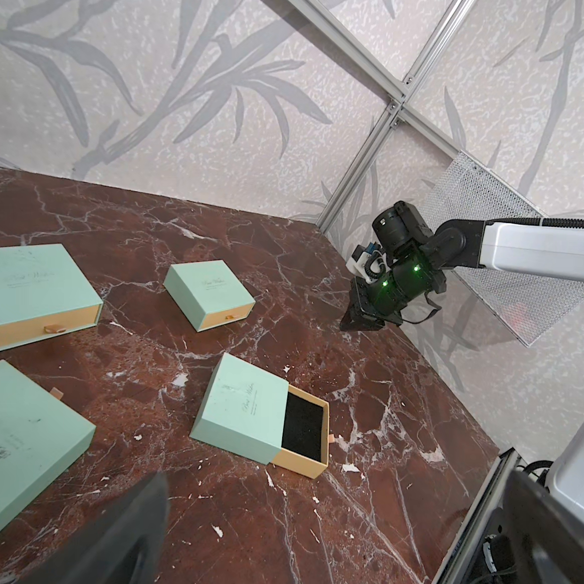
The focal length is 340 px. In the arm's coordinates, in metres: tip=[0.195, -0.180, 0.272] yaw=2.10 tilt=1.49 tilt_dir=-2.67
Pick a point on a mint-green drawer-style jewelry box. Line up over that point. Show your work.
Mint-green drawer-style jewelry box: at (214, 302)
Where the gripper would land: below the picture
Offset right in the picture ≈ -0.051 m
Offset up in the picture ≈ 0.340 m
Picture right, in the arm's axes = (cos(yaw), sin(yaw)) = (cos(2.10), sin(2.10)) = (-0.505, 0.863)
Picture up, in the arm's axes = (-sin(yaw), cos(yaw)) = (-0.863, -0.505)
Move = offset right · picture right + offset up · picture up = -0.051 · (-0.505, 0.863) + 0.340 · (-0.863, -0.505) = (-0.268, -0.216) m
Goal = tip + move = (0.195, -0.180) + (-0.268, -0.216) = (-0.073, -0.396) m
Distance to move = √((-0.268)² + (-0.216)²) = 0.344 m
Lined up before the move (within 0.02 m)? 0.344 ≥ 0.02, so no
